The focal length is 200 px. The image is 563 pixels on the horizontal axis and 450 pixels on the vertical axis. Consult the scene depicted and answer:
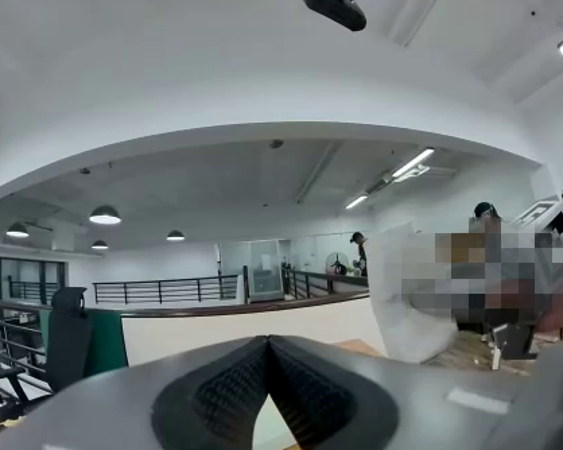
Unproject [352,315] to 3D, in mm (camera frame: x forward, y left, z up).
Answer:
(1049, -402, -508)

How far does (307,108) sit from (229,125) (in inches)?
22.50

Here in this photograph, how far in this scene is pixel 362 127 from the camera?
1.46 metres

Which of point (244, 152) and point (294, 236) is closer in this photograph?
point (244, 152)

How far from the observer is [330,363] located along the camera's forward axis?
7.3 centimetres

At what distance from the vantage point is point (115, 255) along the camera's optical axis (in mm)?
5054

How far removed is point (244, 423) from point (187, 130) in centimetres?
148.5

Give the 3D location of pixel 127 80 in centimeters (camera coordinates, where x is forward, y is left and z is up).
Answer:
(120.7, 122.1, 119.6)

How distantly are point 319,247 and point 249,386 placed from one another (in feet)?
18.63

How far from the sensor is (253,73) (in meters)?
1.35

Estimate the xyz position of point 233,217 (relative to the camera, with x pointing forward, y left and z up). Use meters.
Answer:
(5.307, 1.269, 0.205)

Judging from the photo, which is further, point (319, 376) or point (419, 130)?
point (419, 130)

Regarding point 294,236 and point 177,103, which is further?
point 294,236

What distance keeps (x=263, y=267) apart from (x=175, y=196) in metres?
2.97

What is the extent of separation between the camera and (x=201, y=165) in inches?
133.01

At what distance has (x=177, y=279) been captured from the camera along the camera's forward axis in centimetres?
537.7

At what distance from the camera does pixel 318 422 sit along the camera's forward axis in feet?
0.20

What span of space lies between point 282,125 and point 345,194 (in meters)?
4.20

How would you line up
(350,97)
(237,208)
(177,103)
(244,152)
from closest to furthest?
(177,103), (350,97), (244,152), (237,208)

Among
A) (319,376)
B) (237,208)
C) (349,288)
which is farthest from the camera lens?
(237,208)

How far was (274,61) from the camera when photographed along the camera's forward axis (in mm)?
1388

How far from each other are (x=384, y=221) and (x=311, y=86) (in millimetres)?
5217

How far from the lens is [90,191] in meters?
3.22
